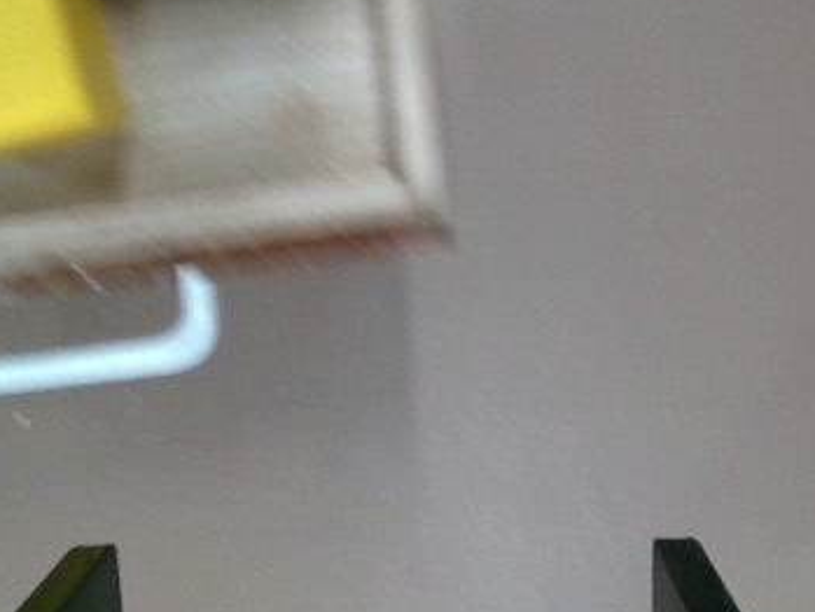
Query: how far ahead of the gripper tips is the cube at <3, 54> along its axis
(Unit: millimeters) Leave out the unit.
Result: 125
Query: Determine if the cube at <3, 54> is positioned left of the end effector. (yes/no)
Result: Yes.
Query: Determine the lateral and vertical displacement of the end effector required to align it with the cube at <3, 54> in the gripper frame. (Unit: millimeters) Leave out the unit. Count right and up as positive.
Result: -124, 99
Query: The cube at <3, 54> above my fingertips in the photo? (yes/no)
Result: Yes.
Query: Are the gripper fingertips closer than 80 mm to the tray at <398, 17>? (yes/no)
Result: No.
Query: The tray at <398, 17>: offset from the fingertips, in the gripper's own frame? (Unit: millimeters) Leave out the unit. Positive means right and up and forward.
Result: -3, 111, 130
